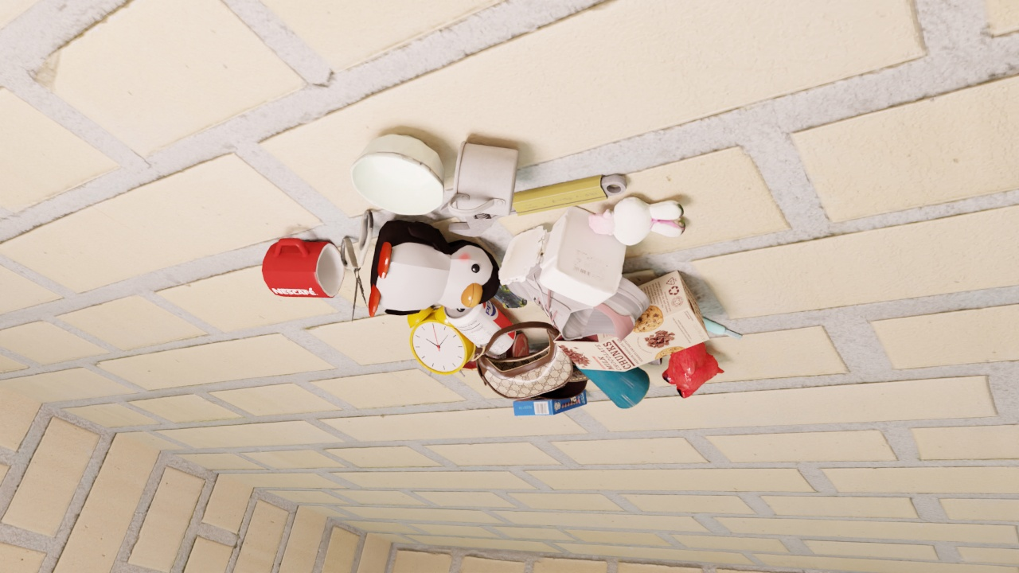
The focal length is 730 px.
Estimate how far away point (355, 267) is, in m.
1.061
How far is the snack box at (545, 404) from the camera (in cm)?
144.4
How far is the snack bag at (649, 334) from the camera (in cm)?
109.3
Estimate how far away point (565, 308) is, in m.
1.006
